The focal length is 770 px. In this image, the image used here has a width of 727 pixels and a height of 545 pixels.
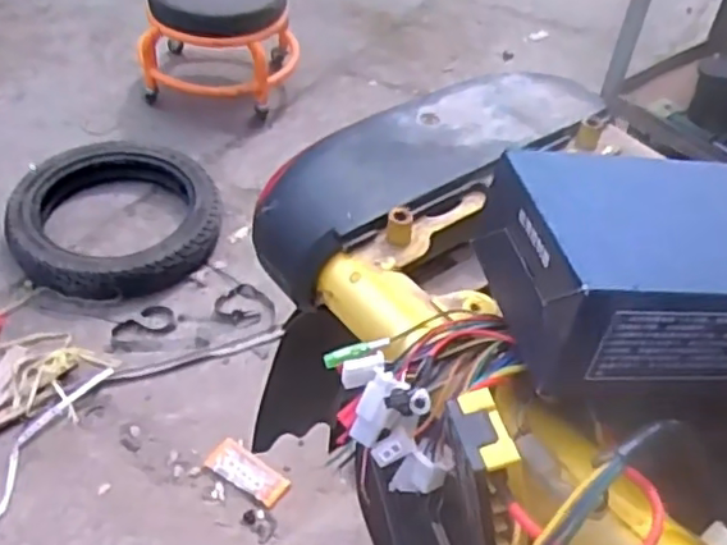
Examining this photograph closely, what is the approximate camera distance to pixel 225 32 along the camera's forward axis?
56.90 inches

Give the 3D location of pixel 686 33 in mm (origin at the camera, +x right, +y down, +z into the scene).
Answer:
(760, -562, 1835)

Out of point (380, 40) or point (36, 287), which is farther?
point (380, 40)

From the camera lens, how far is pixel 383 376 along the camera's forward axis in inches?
14.91

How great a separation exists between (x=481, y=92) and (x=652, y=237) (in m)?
0.239

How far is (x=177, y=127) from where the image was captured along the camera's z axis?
4.871 feet

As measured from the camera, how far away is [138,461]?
3.312 ft

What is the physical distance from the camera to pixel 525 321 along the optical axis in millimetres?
351

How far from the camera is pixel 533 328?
344 millimetres

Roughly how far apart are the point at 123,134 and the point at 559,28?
3.402 feet

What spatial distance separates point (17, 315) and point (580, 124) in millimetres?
941

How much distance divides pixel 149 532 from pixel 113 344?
12.51 inches

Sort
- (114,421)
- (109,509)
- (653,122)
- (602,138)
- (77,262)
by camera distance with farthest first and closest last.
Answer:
(653,122)
(77,262)
(114,421)
(109,509)
(602,138)

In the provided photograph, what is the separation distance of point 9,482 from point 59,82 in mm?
894

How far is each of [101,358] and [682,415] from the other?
3.005ft

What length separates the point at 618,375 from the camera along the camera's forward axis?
330mm

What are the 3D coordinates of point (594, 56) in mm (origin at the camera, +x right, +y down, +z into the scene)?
(522, -488, 1760)

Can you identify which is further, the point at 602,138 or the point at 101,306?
the point at 101,306

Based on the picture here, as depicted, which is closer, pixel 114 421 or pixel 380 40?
pixel 114 421

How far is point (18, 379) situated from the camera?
106.6 cm

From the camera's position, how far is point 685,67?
1.452 m

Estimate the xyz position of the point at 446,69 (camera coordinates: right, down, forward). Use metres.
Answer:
(0.179, -0.442, 1.689)

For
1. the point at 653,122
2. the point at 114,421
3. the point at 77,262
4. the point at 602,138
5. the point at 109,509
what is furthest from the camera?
the point at 653,122
